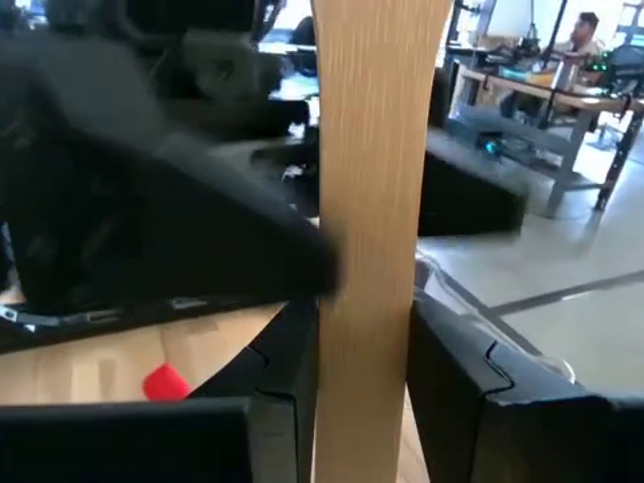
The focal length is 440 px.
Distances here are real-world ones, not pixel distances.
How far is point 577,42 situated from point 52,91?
3.980 m

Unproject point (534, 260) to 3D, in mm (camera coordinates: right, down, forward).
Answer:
(1254, 114, 2564)

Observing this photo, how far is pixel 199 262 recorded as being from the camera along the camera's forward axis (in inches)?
3.11

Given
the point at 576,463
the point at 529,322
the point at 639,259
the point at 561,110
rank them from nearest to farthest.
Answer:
1. the point at 576,463
2. the point at 529,322
3. the point at 639,259
4. the point at 561,110

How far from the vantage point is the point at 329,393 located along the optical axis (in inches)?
3.79

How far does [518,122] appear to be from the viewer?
11.365 feet

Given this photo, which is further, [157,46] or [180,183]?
[157,46]

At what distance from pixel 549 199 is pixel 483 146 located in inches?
25.64

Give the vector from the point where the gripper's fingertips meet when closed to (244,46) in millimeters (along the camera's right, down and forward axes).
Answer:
(-36, -81, 31)

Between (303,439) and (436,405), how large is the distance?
0.025 meters

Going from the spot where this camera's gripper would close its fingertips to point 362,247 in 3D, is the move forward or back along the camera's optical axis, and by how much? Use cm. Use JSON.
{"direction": "back", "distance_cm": 2.1}

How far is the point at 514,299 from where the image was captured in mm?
2196

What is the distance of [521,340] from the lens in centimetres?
193.5

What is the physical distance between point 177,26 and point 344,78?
84 mm

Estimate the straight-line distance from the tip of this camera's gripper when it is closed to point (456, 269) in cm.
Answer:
242.1

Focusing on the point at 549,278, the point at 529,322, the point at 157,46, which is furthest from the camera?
the point at 549,278

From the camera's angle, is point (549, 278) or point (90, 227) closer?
point (90, 227)

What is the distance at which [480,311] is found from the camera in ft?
6.842

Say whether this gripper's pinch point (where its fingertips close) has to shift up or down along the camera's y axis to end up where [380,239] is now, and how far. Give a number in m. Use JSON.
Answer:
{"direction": "up", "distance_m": 0.018}

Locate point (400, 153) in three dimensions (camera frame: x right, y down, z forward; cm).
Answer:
(1.5, -1.7, 8.2)

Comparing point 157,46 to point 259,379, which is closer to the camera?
point 259,379

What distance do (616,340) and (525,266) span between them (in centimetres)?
62.2

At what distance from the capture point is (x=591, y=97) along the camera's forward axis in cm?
290.7

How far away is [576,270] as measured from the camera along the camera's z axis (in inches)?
98.69

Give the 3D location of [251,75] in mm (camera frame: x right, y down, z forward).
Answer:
(-23, -53, 141)

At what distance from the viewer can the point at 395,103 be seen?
7.9 cm
